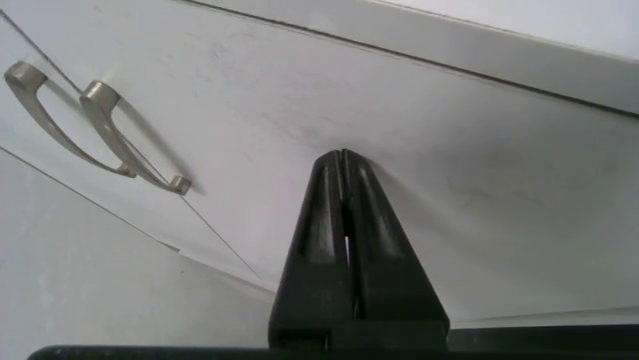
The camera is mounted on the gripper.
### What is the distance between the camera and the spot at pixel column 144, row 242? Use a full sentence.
As far as I can tell, the spot at pixel column 144, row 242 is 87.5 cm from the camera.

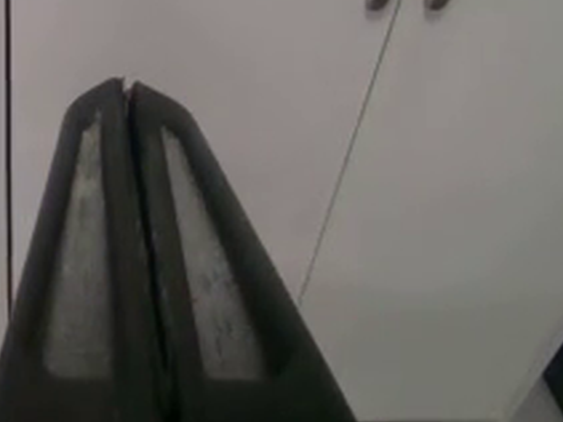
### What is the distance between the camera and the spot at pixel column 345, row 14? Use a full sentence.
As far as I can tell, the spot at pixel column 345, row 14 is 56.5 cm from the camera.

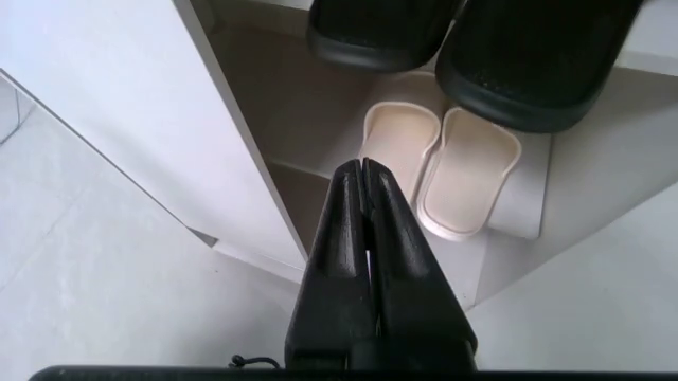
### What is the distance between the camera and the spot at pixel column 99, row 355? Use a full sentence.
As far as I can tell, the spot at pixel column 99, row 355 is 70.4 cm from the camera.

